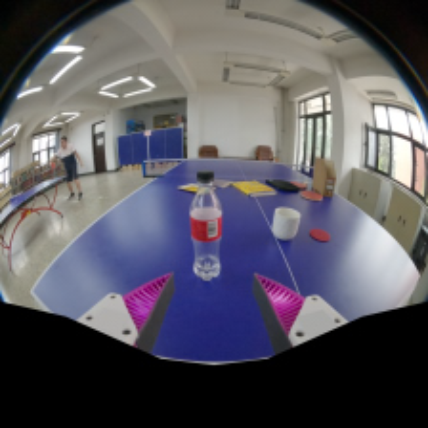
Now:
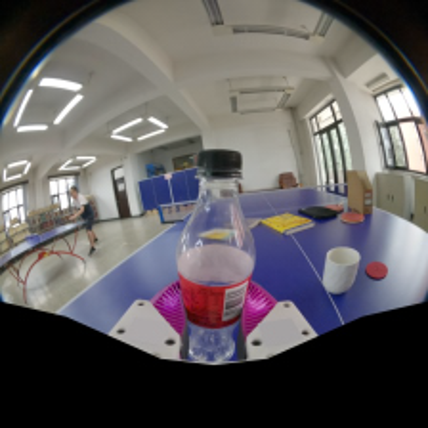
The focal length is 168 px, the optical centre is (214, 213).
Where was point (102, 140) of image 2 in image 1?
[89, 96]
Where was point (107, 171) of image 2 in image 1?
[89, 125]
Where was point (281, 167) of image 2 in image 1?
[260, 139]
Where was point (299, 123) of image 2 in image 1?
[287, 103]
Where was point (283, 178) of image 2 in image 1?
[260, 150]
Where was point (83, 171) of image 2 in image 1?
[65, 126]
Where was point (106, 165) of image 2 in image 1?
[88, 120]
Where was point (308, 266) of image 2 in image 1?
[263, 220]
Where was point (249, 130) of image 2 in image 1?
[235, 100]
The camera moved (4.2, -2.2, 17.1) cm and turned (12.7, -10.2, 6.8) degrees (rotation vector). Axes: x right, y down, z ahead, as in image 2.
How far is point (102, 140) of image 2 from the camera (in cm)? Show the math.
Same point in image 1: (89, 96)
Lens distortion: too large to triangulate
Depth ≈ 508.2 cm
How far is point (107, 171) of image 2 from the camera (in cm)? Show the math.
Same point in image 1: (89, 125)
Lens distortion: too large to triangulate
Depth ≈ 762.8 cm
